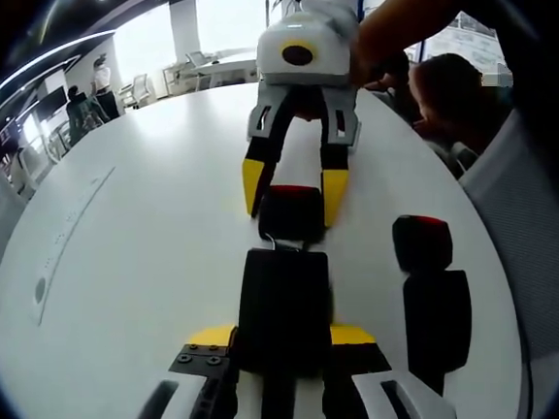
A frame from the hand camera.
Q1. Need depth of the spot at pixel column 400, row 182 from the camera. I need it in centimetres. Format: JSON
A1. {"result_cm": 21.7}

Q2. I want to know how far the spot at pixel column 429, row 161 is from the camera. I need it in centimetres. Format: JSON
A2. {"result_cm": 25.7}

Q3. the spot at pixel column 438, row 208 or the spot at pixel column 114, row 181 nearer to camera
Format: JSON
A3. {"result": "spot at pixel column 438, row 208"}

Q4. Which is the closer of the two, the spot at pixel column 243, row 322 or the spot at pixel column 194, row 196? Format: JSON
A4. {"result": "spot at pixel column 243, row 322"}

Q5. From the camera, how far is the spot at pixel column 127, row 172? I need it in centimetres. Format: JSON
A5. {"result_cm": 26.1}

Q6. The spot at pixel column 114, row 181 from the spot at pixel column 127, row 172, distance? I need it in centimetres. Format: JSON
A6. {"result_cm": 2.8}

